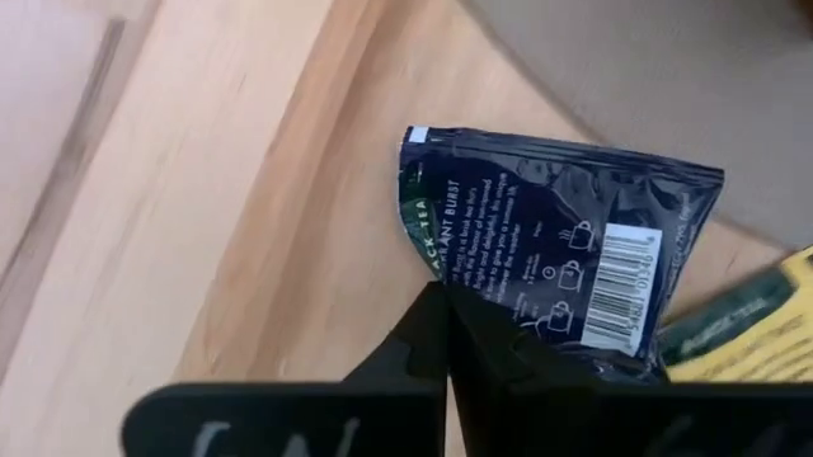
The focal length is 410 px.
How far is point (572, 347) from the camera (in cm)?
9.7
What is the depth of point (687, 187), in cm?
8.9
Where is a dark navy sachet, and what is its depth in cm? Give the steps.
Pixel: (559, 259)
Edges: (399, 191), (681, 269)
Span in the image = sqrt((681 - 399)^2 + (269 - 191)^2) = 293 px
Real span: about 6.7 cm
Distance from the camera = focal length * real span / span in the image = 410 * 6.7 / 293 = 9.4 cm
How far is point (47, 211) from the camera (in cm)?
10.7
